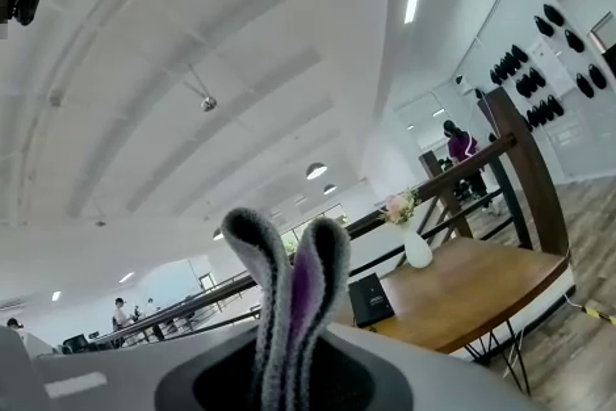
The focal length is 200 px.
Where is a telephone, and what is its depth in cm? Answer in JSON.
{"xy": [371, 298], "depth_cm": 77.5}
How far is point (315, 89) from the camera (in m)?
3.979
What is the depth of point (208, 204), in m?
6.434
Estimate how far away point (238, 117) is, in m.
3.983
